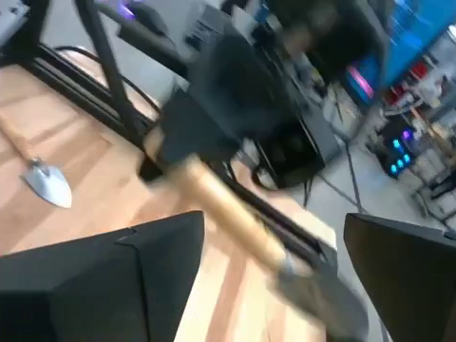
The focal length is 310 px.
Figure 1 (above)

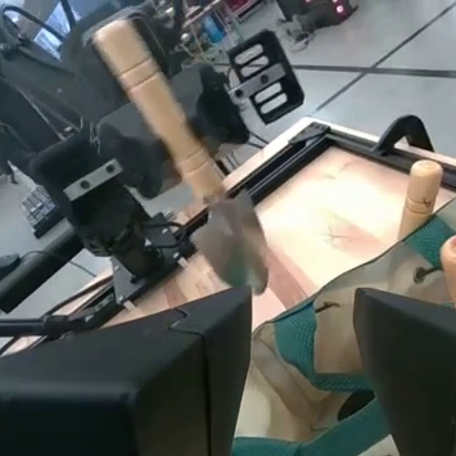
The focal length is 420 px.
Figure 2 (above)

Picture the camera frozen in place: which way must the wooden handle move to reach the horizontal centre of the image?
Right.

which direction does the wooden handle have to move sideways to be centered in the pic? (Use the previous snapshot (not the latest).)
Right.

